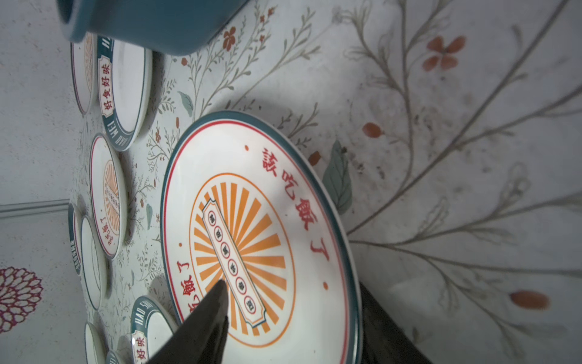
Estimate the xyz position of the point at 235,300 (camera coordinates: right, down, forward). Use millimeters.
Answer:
(-37, 82, 143)

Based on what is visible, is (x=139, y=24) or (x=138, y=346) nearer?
(x=139, y=24)

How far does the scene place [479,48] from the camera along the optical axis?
66 millimetres

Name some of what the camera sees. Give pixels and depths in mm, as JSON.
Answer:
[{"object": "sunburst plate", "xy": [258, 220], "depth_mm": 125}]

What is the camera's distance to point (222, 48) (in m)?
0.146

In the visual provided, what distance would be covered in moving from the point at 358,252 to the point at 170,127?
20.1cm

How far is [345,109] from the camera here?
94mm

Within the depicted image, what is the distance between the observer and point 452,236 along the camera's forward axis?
2.90 inches

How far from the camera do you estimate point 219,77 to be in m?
0.150

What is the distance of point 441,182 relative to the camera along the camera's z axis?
0.075m

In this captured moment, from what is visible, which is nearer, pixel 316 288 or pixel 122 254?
pixel 316 288

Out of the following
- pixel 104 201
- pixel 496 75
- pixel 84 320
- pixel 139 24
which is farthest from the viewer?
pixel 84 320

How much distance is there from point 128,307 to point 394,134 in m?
0.454

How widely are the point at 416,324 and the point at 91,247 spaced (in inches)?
25.20

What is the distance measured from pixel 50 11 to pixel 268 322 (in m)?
0.586

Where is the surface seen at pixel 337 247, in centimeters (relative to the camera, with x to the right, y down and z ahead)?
(2.0, 2.7, 8.2)

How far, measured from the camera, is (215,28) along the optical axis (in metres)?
0.132

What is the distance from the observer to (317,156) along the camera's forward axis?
10.5cm
